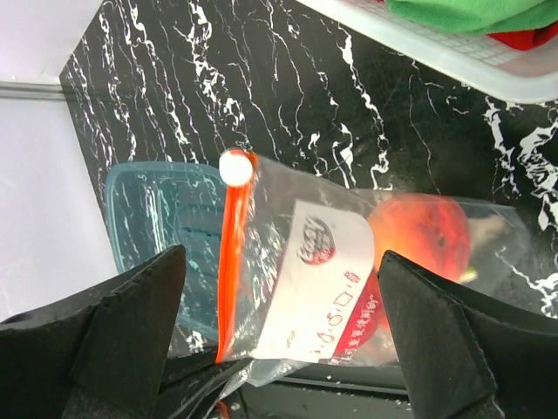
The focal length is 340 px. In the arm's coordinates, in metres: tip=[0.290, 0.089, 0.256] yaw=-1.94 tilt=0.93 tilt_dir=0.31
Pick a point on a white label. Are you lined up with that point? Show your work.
White label: at (328, 261)
Going straight down, the gripper lands at: (342, 232)
Offset right in the picture ≈ -0.004 m
Offset up in the picture ≈ -0.015 m
Picture right, in the arm's axes = (cos(yaw), sin(yaw)) = (cos(-1.94), sin(-1.94)) = (-0.361, -0.933)
Picture up, in the arm's axes = (-sin(yaw), cos(yaw)) = (0.933, -0.361)
Move = offset right × picture right + offset up × picture up = -0.004 × (-0.361, -0.933) + (-0.015) × (0.933, -0.361) = (-0.013, 0.009) m
Goal = tip + move = (0.290, 0.089) + (-0.013, 0.009) = (0.277, 0.098) m
Distance to move = √((-0.013)² + 0.009²) = 0.016 m
Lined up (within 0.02 m)? 0.016 < 0.02, so yes
